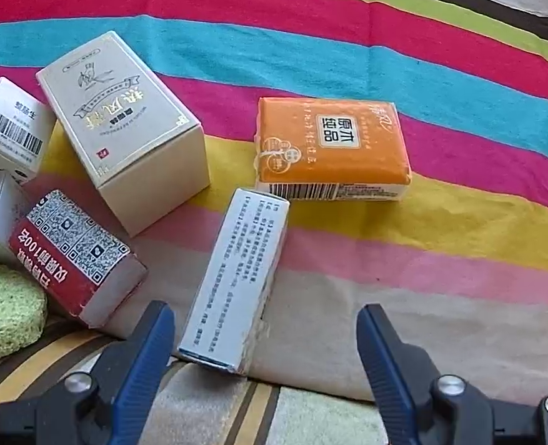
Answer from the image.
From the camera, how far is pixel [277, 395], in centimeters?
15.1cm or so.
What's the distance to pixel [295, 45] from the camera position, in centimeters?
About 24.9cm from the camera.
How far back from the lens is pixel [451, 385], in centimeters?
Roughly 7.5cm.
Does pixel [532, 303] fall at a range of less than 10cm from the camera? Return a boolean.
False
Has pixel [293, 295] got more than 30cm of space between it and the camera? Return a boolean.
False
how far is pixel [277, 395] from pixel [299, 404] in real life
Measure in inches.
Estimated: 0.4in.
